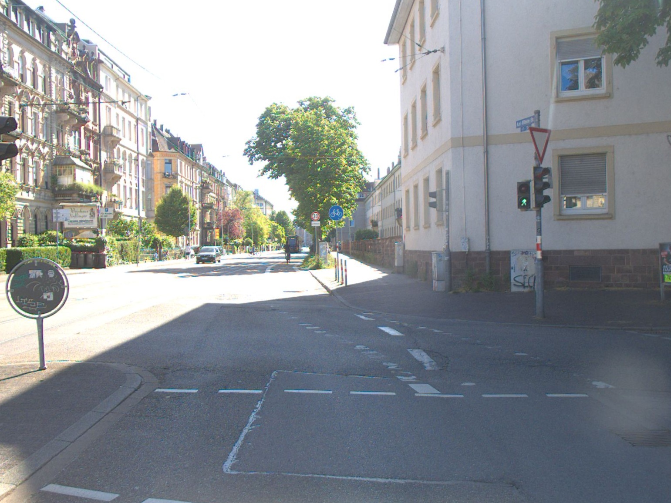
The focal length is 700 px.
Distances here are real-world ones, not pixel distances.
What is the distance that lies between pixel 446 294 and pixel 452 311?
2880 millimetres

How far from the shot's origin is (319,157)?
49.1 metres

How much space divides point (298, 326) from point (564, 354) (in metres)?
5.39

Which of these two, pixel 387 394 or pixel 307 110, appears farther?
pixel 307 110

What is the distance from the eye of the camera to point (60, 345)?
1081 centimetres

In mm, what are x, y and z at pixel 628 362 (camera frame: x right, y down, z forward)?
(3741, 1355, 9043)

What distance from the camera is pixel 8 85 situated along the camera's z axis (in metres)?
48.4

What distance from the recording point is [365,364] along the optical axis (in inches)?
354

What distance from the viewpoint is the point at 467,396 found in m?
7.42

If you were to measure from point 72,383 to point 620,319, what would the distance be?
1043 cm

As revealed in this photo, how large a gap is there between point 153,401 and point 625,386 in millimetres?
5059

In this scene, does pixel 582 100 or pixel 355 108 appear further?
pixel 355 108

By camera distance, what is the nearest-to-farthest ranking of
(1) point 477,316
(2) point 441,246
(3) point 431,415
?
(3) point 431,415, (1) point 477,316, (2) point 441,246

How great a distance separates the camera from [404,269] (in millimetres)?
31157

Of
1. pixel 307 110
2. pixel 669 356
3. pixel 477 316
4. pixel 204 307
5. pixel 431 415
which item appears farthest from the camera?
pixel 307 110

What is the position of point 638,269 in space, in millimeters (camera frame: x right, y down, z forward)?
(7746, 442, 18086)

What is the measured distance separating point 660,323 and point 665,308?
1.68 m

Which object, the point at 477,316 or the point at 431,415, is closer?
the point at 431,415

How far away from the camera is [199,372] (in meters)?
8.49

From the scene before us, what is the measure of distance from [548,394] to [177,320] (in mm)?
9061

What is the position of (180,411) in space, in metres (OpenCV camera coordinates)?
(-1.46, 1.44, 6.61)

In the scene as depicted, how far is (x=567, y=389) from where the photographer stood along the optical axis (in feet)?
25.1

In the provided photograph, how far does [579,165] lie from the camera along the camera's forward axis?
18785 mm
